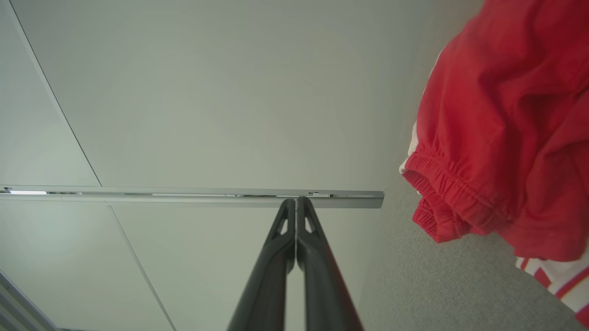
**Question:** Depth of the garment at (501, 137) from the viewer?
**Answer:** Approximately 11.5 cm.

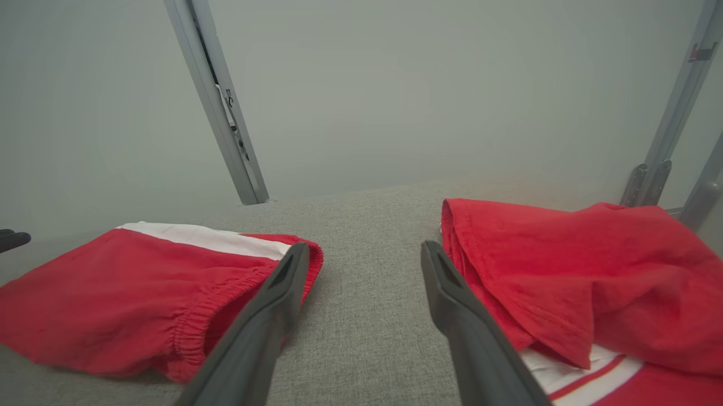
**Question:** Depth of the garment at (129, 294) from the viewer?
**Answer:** Approximately 17.2 cm.

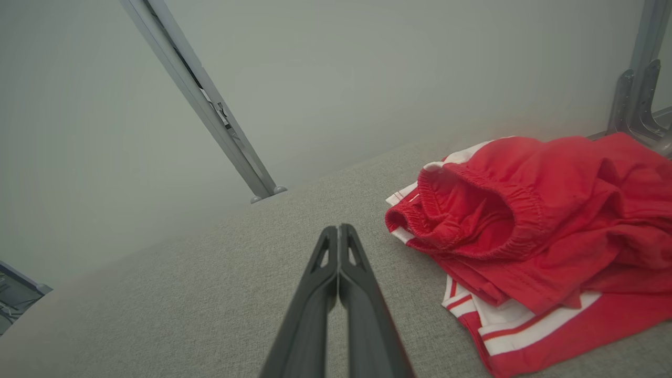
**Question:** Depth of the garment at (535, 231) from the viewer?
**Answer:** Approximately 15.0 cm.

